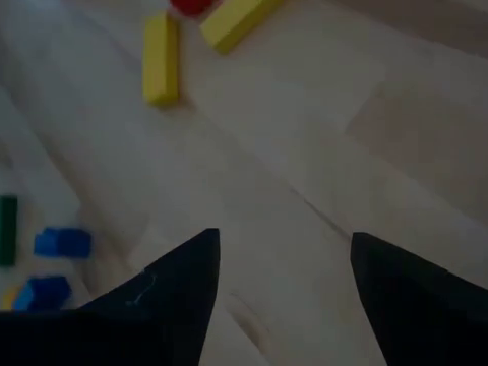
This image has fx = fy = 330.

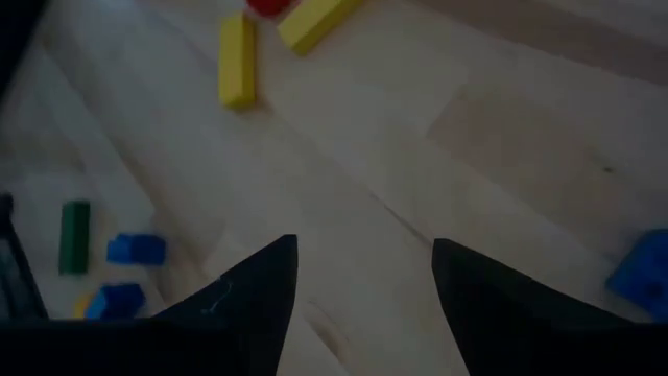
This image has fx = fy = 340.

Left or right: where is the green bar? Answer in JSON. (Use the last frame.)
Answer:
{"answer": "left"}
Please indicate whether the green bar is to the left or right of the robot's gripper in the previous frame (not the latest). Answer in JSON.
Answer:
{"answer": "left"}
